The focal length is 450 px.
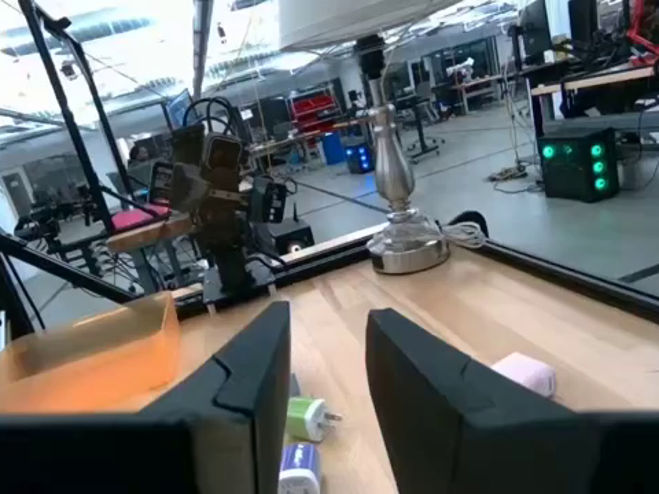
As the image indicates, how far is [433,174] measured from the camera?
221.37 inches

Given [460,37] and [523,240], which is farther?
[460,37]

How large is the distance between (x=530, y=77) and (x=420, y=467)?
4.407 metres

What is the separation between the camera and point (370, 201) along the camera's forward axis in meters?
5.142

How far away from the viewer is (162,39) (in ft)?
15.955

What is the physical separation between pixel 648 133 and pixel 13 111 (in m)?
5.834

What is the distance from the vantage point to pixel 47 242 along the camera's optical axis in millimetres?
1835

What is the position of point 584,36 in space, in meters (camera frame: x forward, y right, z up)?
(3.663, 2.001, 1.664)

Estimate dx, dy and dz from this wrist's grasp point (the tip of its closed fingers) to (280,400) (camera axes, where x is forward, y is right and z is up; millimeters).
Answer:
(-25, -10, -12)

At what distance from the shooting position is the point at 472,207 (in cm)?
395.1

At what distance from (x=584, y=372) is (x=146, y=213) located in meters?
2.042

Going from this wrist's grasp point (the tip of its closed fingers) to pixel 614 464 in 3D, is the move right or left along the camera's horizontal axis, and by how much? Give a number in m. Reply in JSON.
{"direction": "right", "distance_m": 0.021}

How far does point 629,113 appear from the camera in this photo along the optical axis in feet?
10.463

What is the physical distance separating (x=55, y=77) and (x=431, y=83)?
4919 mm

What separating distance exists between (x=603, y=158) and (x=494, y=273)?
127.94 inches

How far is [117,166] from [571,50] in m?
3.563

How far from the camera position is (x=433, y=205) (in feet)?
14.301

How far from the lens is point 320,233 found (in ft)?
14.333

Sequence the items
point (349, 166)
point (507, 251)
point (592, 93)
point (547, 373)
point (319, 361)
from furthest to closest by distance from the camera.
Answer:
1. point (349, 166)
2. point (592, 93)
3. point (507, 251)
4. point (319, 361)
5. point (547, 373)

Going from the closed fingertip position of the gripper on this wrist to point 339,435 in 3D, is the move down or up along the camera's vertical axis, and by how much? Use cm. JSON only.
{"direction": "down", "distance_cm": 14.4}

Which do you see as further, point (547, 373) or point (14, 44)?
point (14, 44)

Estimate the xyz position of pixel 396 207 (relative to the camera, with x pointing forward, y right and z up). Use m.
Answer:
(0.710, 0.103, 0.062)

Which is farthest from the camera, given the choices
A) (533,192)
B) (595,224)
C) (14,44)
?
(14,44)

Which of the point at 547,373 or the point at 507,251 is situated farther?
the point at 507,251

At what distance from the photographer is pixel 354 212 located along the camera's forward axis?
4.835 meters

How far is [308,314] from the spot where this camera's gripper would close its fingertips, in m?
0.535

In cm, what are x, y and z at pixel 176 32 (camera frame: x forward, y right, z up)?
(490.2, -174.6, 245.0)
